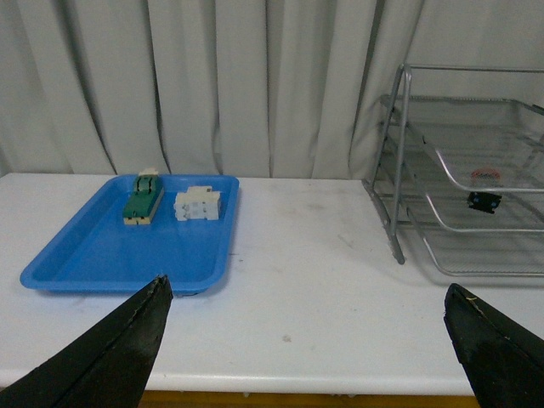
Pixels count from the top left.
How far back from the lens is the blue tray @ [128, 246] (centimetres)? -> 54.8 centimetres
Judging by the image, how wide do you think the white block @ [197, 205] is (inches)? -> 3.1 inches
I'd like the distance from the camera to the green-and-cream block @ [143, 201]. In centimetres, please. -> 60.8 centimetres
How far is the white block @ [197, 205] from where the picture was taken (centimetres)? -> 59.6 centimetres
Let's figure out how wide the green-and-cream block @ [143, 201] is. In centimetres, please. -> 5.5 centimetres
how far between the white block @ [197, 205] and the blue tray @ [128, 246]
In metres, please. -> 0.131 metres
